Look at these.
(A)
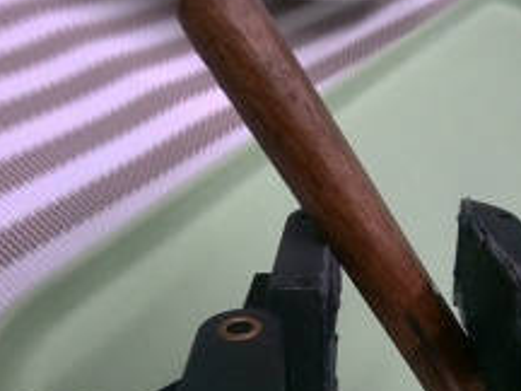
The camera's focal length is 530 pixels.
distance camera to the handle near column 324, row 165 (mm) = 83
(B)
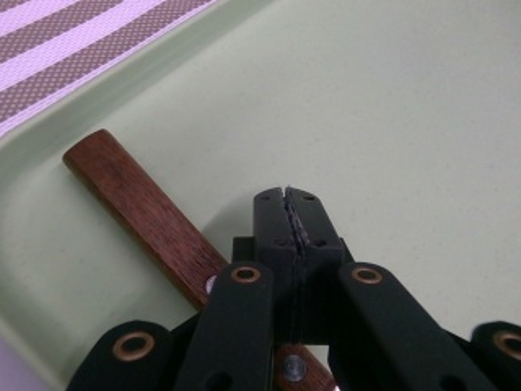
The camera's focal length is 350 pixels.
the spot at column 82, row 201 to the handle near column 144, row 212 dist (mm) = 22
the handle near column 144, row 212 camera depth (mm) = 102
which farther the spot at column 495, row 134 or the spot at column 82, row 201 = spot at column 495, row 134
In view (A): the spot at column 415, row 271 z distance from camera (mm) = 85
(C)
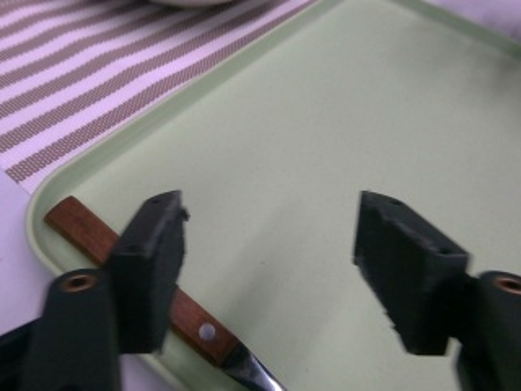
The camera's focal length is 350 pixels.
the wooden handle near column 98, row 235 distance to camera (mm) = 148
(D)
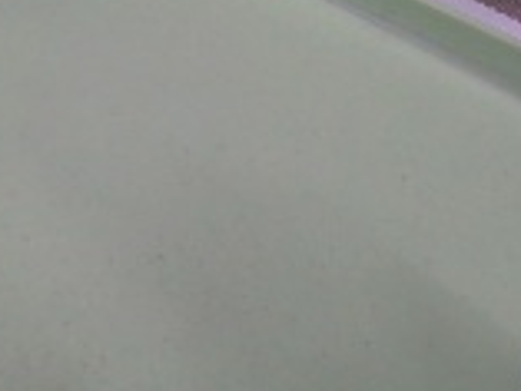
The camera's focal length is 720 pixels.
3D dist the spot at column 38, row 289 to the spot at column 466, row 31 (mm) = 132
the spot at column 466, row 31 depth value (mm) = 206
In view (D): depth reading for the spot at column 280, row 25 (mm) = 219
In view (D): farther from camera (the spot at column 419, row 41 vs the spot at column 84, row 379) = spot at column 419, row 41
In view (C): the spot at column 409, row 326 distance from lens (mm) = 78
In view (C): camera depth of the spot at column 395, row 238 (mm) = 84
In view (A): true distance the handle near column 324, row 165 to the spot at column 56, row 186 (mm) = 126
